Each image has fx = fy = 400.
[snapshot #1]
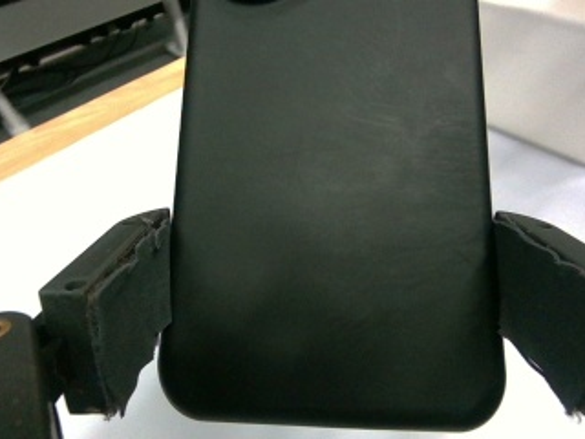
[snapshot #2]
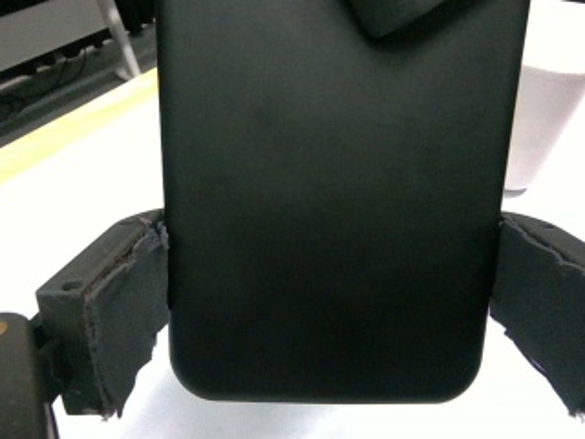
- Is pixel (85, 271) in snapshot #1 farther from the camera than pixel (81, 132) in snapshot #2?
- No
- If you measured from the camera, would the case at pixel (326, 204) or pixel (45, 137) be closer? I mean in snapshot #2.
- The case at pixel (326, 204)
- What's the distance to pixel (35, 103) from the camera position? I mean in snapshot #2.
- ~172.9 cm
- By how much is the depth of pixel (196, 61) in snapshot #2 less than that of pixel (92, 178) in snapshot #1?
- 23.4 cm
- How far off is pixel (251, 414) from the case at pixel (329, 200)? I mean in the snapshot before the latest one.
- ~5.0 cm
